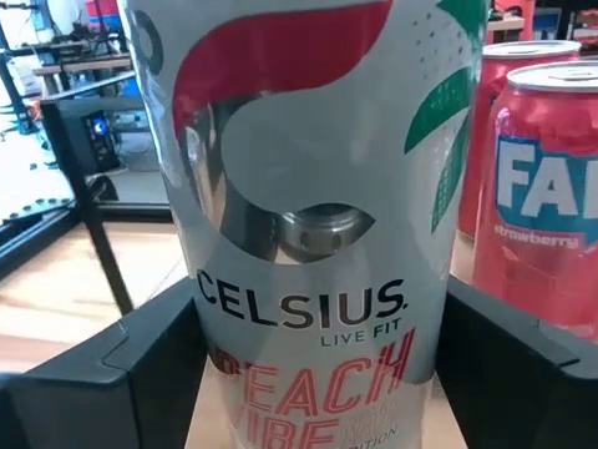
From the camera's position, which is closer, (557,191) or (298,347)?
(298,347)

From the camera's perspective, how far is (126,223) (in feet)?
1.57

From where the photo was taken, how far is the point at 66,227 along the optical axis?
1.546 ft

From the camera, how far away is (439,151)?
6.1 cm

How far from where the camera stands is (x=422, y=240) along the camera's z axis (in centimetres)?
6.7

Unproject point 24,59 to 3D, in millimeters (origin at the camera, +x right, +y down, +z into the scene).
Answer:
(-2264, -1360, 3277)

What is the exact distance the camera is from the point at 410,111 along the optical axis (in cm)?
5.5

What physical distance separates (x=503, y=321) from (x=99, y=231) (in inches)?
7.73

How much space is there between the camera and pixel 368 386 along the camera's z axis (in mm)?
77

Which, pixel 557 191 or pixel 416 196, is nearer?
pixel 416 196

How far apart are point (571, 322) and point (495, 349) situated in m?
0.15

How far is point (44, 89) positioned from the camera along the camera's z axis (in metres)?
3.27

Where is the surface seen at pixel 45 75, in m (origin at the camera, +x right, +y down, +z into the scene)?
(-2.039, -1.197, 3.204)

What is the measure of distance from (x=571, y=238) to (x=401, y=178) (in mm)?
144

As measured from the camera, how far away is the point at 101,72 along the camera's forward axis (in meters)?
3.21

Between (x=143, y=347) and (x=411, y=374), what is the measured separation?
0.169 ft

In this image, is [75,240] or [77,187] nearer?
[77,187]

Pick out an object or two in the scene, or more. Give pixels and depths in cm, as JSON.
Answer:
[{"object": "tall white can", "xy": [302, 237], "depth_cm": 6.1}]
